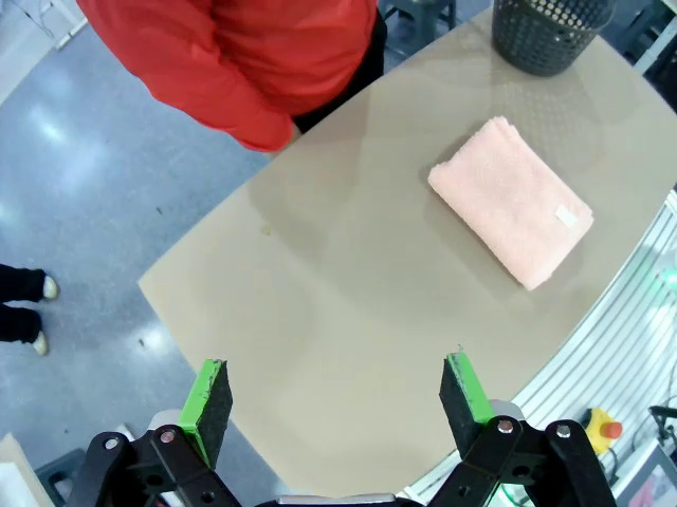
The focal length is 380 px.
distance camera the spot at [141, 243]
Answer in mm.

1635 mm

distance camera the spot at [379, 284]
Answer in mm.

633 mm

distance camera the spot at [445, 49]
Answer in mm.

715 mm

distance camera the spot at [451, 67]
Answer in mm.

704 mm

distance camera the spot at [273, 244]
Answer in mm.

662 mm

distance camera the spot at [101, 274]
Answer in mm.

1627 mm

